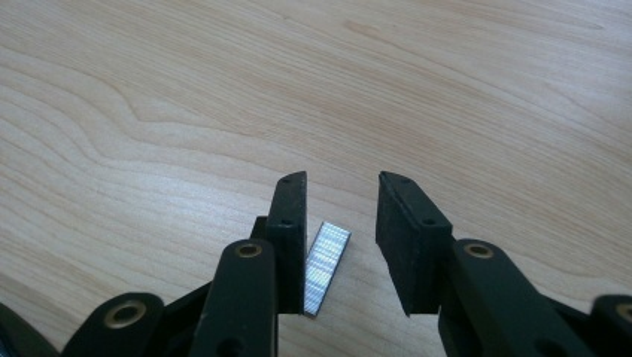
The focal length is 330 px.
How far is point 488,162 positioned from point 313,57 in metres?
0.107

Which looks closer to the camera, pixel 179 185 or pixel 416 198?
pixel 416 198

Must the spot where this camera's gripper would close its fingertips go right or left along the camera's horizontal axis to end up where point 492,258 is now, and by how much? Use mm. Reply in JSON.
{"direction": "right", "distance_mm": 28}

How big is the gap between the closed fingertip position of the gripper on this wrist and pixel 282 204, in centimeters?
3.3

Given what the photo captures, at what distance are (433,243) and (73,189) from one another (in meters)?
0.159

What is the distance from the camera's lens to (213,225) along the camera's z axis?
14.3cm

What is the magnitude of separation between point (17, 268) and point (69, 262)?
21mm

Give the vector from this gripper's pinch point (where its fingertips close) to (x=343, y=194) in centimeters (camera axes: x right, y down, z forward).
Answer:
(0.4, 0.1, 3.6)

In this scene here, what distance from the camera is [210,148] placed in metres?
0.159

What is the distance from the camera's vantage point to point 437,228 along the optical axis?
0.072 m

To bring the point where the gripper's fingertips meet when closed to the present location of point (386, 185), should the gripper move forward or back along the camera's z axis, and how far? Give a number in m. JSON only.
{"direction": "back", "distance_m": 0.018}

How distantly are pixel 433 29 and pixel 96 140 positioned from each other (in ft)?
0.641

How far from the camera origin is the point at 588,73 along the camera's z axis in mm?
179

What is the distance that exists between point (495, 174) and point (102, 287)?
18.0 cm

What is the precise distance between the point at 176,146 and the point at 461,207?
0.452 feet

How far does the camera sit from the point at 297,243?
75 mm

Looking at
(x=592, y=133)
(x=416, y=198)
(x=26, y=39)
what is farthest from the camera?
(x=26, y=39)

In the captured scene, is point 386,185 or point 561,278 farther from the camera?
point 561,278

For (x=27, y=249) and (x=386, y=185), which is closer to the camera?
(x=386, y=185)

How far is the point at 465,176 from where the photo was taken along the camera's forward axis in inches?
6.00

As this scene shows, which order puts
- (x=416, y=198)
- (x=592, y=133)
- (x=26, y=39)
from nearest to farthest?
(x=416, y=198)
(x=592, y=133)
(x=26, y=39)

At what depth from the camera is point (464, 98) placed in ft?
0.561

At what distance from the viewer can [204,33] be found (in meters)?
0.190

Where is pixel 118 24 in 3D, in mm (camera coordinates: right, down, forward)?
(-118, -92, 193)

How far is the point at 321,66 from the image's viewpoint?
0.180 m

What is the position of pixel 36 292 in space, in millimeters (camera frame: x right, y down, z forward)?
(-114, 47, 131)

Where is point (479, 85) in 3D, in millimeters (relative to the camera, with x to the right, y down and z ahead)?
(89, -50, 175)
